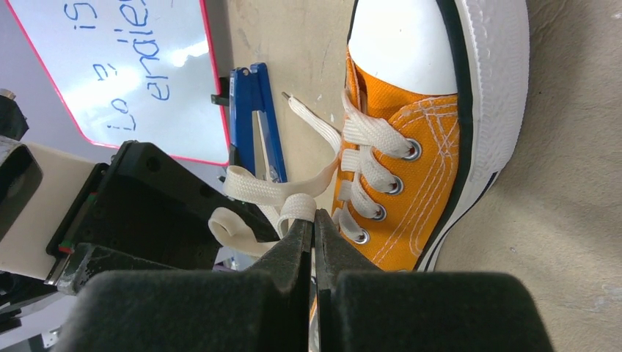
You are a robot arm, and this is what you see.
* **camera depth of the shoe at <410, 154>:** 11.8 cm
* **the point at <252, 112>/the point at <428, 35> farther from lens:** The point at <252, 112>
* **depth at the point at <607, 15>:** 9.2 cm
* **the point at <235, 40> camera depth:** 39.7 cm
